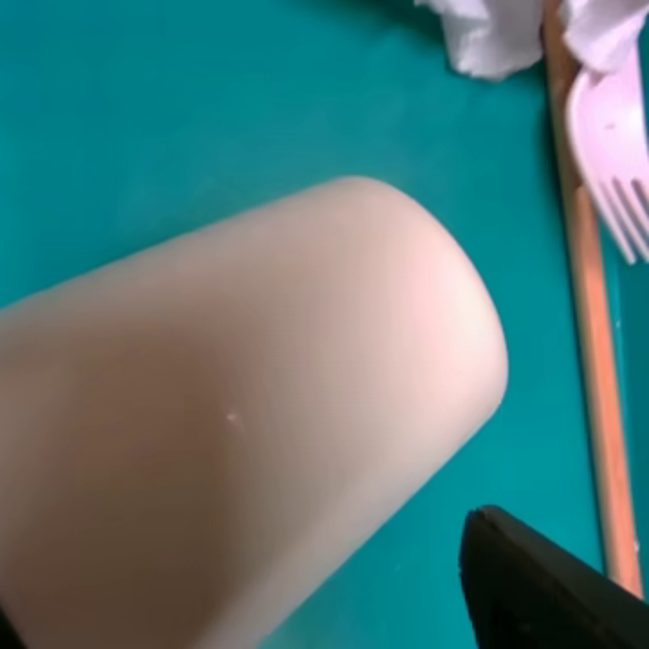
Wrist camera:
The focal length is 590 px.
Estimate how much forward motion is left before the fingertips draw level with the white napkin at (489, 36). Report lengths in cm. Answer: 9.0 centimeters
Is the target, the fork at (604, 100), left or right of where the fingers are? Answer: right
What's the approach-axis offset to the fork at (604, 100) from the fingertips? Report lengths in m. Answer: 0.086 meters
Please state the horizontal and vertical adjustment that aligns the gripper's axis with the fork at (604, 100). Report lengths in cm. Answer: 8.6 centimeters right, then 6.1 centimeters up
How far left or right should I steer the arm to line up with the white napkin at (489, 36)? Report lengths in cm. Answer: 5.5 centimeters right
